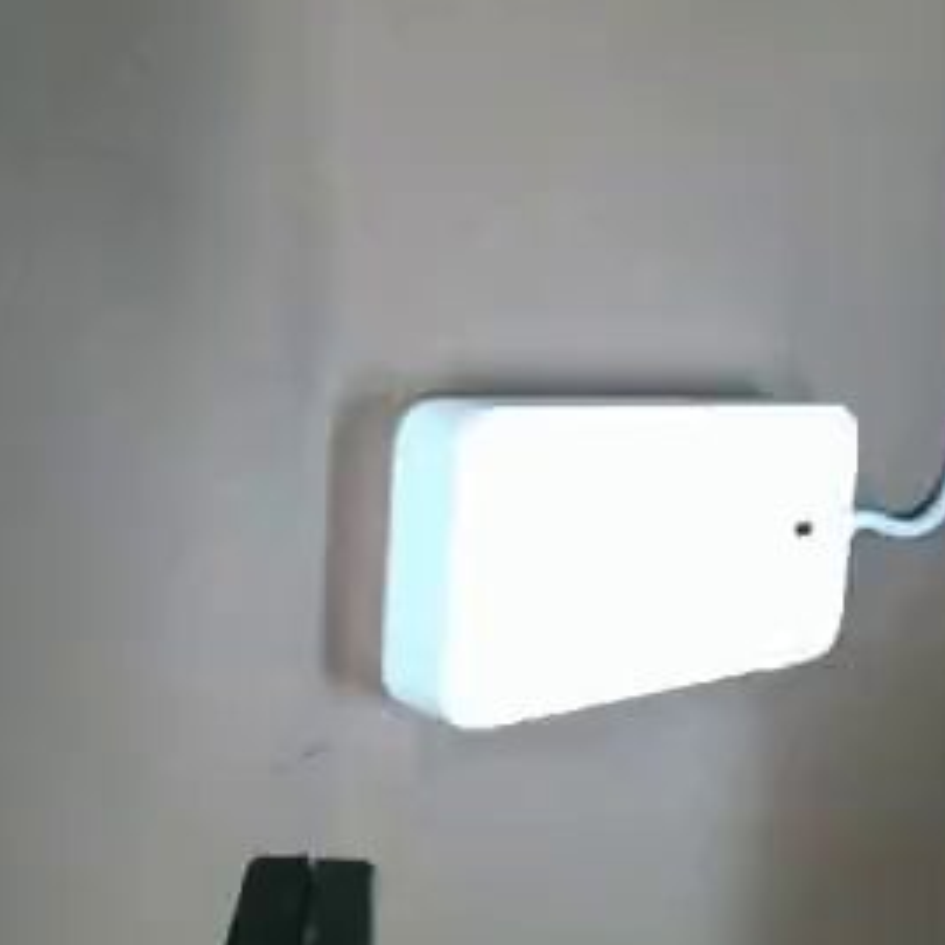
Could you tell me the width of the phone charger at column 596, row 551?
roughly 8.7cm
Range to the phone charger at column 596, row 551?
roughly 38.3cm
